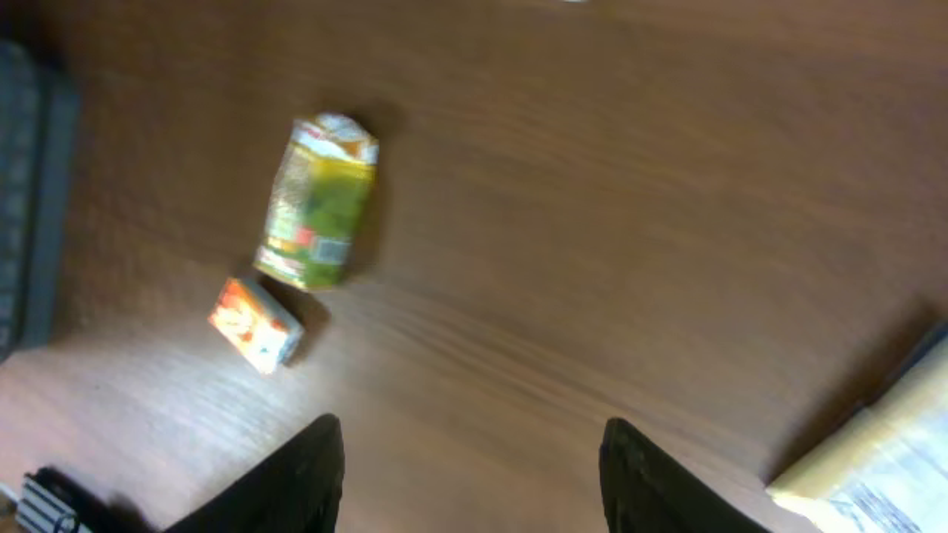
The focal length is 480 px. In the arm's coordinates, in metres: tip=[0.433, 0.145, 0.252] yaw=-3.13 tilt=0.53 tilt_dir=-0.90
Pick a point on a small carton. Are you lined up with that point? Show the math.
Small carton: at (328, 169)
Where the gripper would land: (596, 310)
Offset right in the picture ≈ -0.202 m
Offset up in the picture ≈ 0.105 m
Picture right, in the arm's axes = (cos(yaw), sin(yaw)) = (cos(-3.13), sin(-3.13)) = (-1.000, -0.012)
Picture up, in the arm's axes = (-sin(yaw), cos(yaw)) = (0.012, -1.000)
Move = offset right · picture right + offset up · picture up = -0.202 · (-1.000, -0.012) + 0.105 · (0.012, -1.000) = (0.203, -0.103) m
Goal = tip + move = (0.433, 0.145) + (0.203, -0.103) = (0.636, 0.042) m
Length of the move = √(0.203² + (-0.103)²) = 0.228 m
Lined up (within 0.02 m)? 0.228 ≥ 0.02, so no
